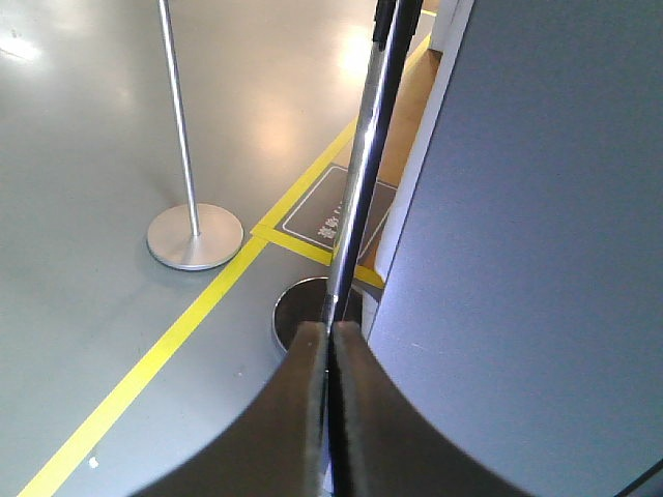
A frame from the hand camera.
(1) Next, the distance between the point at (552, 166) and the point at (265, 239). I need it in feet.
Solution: 4.0ft.
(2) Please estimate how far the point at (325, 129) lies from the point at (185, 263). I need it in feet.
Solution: 3.1ft.
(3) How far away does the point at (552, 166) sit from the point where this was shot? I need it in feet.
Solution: 1.5ft.
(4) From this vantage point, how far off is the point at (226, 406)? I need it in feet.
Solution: 3.9ft.
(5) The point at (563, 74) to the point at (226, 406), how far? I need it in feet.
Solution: 3.3ft.
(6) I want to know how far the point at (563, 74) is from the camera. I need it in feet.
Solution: 1.4ft.
